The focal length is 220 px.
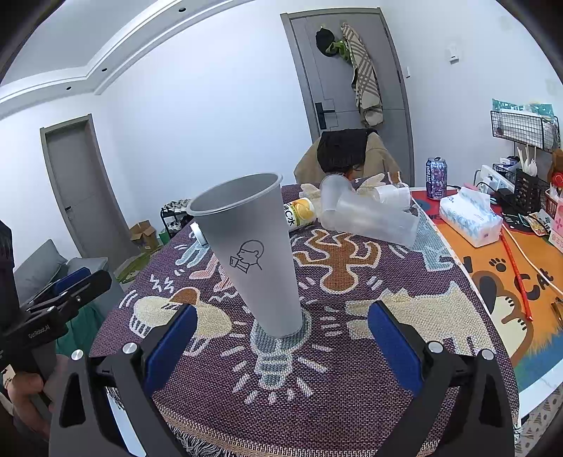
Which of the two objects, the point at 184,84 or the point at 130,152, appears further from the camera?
the point at 130,152

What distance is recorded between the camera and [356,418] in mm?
143

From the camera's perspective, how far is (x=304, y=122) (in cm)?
161.8

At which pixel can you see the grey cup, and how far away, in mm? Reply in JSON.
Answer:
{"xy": [252, 253], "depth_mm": 174}

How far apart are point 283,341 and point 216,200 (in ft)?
0.60

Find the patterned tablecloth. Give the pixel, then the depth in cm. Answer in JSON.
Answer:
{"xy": [352, 387], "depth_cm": 17.6}

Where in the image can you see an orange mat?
[493, 281]

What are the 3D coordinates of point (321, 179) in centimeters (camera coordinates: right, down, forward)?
(22.5, -33.9, 115.2)

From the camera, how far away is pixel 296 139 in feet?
5.60

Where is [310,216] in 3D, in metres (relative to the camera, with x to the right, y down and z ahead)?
(0.065, -0.054, 0.473)

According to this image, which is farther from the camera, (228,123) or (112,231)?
(112,231)

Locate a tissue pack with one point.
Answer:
[470, 220]

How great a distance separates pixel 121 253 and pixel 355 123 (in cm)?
312.8

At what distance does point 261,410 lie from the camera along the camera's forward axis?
0.17 meters

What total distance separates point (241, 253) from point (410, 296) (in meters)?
0.23

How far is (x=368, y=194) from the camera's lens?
45.6 centimetres

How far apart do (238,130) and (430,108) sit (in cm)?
158.7

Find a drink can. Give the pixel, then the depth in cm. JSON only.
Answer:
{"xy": [436, 178], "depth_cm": 44.9}

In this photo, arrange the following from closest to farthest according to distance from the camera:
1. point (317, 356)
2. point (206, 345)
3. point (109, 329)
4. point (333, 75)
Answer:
point (317, 356), point (206, 345), point (109, 329), point (333, 75)

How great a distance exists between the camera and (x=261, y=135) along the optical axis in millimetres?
1736

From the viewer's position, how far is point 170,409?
17.3 cm

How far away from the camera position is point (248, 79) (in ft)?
4.82
